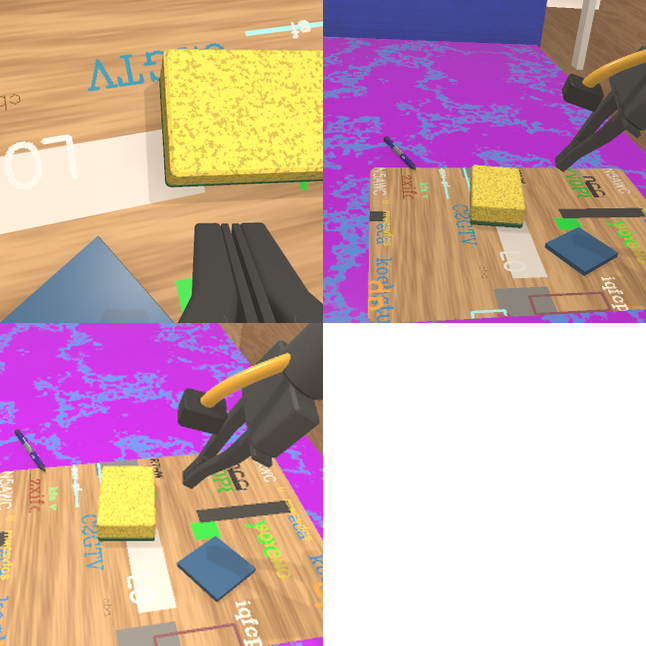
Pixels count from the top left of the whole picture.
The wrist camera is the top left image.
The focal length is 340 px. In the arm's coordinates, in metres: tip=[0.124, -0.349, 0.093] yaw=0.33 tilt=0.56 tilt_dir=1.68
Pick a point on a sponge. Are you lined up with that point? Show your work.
Sponge: at (260, 117)
Spot straight below the gripper: (182, 247)
Error right in the image ≈ 0.040 m
Error up in the image ≈ 0.068 m
Image right, in the arm's axes = (cos(yaw), sin(yaw)) = (cos(0.33), sin(0.33)) = (0.946, 0.324)
Image up, in the arm's axes = (-sin(yaw), cos(yaw)) = (-0.324, 0.946)
Move = error right × image right + error up × image up = 0.040 × (0.946, 0.324) + 0.068 × (-0.324, 0.946) = (0.016, 0.077) m
Target = tip + move = (0.124, -0.349) + (0.016, 0.077) = (0.140, -0.272) m
Length of the move = √(0.016² + 0.077²) = 0.079 m
Lined up (within 0.02 m)? 0.079 ≥ 0.02, so no
